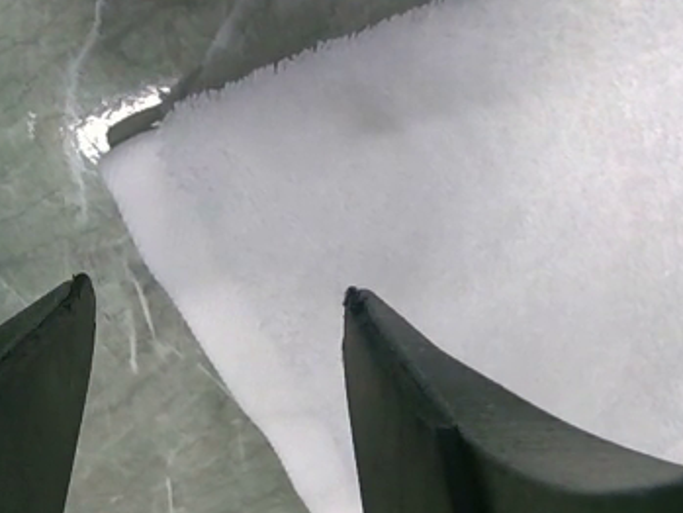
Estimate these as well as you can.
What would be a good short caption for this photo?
Gripper above a white cloth
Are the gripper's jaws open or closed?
The jaws are open, with a clear gap between them.
Which is nearer in depth, the point at [535, 504] or the white towel at [545, 147]?
Looking at the point at [535, 504] and the white towel at [545, 147], what sits nearer the lens is the point at [535, 504].
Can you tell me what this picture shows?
Two dark gripper fingers reach in from the bottom of the view, over a fuzzy white cloth lying on a scuffed grey-green surface.
